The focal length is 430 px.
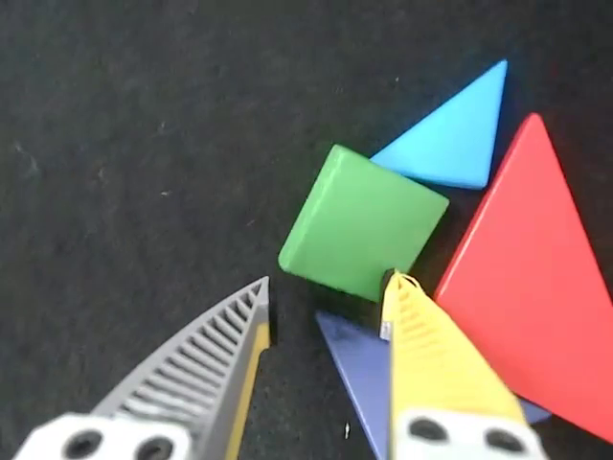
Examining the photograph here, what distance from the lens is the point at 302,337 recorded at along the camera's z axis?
13.5 centimetres

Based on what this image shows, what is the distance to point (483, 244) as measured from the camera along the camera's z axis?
0.376ft

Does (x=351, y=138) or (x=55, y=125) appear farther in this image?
(x=55, y=125)

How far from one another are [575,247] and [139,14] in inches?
5.87

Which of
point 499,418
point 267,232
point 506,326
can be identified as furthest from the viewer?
point 267,232

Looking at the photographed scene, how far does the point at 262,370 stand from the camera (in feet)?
0.452

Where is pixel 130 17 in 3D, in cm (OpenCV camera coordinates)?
(-5.6, -6.9, 14.7)

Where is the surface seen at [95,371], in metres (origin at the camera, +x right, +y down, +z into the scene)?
(-0.069, 0.050, 0.151)

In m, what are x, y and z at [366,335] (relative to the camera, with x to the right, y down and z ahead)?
(0.019, 0.031, 0.120)

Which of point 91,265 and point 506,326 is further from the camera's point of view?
point 91,265

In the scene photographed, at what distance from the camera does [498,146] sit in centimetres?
12.1

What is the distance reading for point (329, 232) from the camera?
120mm

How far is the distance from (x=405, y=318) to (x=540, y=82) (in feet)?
0.245

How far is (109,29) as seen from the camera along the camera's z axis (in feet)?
0.488

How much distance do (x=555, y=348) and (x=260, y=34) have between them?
123mm

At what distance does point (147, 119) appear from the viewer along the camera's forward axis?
14.6 cm

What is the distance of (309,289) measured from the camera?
0.441 ft

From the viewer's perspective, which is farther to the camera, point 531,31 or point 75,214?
point 75,214

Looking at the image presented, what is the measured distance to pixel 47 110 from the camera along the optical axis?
0.154 m

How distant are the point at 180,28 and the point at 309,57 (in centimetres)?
4.5

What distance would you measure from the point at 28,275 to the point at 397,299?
0.129 meters

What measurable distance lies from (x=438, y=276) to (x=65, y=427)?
98mm

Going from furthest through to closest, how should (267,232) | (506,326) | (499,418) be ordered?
(267,232), (506,326), (499,418)
